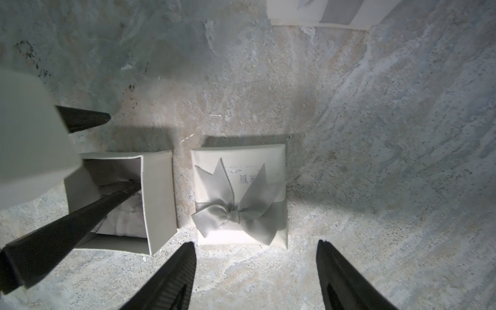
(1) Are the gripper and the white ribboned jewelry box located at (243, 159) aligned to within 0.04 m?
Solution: yes
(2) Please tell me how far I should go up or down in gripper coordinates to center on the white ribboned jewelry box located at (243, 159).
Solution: up 0.026 m
